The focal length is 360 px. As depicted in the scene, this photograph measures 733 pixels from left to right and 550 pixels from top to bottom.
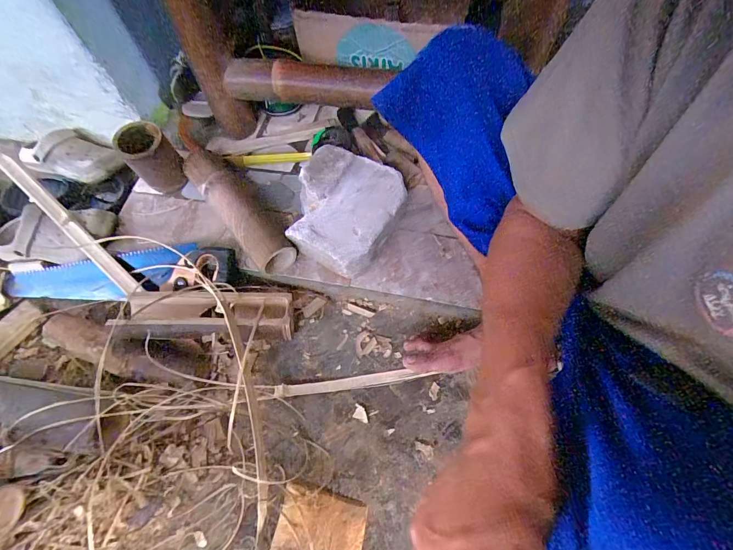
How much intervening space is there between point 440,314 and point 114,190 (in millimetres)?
706

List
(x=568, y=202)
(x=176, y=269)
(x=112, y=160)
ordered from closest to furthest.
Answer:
(x=568, y=202) → (x=176, y=269) → (x=112, y=160)

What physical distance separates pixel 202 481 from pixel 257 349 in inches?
7.98

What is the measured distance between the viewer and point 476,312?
590mm

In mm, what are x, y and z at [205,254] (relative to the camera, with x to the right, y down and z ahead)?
(-280, -35, 618)

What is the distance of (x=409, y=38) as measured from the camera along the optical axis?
0.642 metres

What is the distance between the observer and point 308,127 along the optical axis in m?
0.781

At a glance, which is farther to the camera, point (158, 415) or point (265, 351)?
point (265, 351)

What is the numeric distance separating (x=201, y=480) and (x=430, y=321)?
430mm

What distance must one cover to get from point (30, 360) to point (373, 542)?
650 millimetres

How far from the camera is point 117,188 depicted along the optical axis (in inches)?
29.06

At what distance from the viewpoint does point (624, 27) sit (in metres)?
0.199

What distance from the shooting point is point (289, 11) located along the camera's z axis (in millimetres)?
616

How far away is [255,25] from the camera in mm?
657

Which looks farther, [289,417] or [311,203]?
[311,203]

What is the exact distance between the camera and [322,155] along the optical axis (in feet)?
2.108

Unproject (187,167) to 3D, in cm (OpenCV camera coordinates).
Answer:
(-34.2, -20.7, 68.1)

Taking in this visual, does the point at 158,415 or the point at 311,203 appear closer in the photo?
the point at 158,415

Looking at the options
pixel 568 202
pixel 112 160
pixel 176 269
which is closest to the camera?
pixel 568 202

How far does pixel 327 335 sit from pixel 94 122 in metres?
0.662

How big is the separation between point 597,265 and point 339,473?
17.46 inches

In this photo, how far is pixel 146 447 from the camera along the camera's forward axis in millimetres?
529

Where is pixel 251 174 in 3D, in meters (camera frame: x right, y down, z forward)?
(-0.233, -0.202, 0.717)
